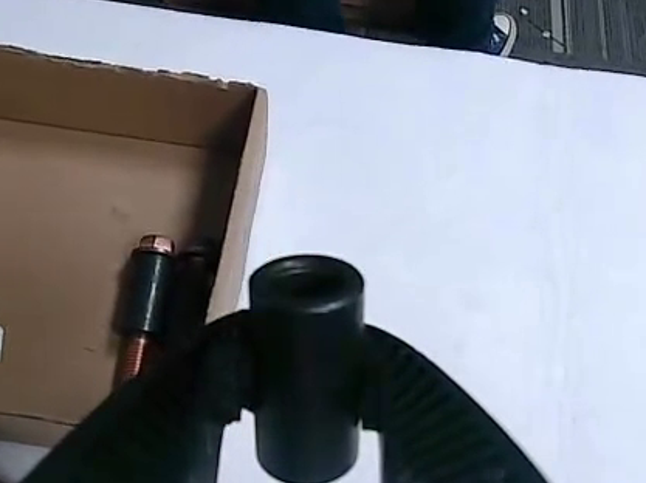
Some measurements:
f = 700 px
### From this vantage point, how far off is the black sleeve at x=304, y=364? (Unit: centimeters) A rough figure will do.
12 cm.

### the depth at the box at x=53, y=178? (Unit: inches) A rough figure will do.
13 in.

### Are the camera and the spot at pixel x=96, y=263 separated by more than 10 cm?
Yes.

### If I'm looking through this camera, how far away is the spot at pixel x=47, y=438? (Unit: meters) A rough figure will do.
0.27 m.

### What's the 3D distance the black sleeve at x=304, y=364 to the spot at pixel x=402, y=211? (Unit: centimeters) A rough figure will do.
22 cm.

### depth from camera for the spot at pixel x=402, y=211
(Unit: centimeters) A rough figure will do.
34 cm.

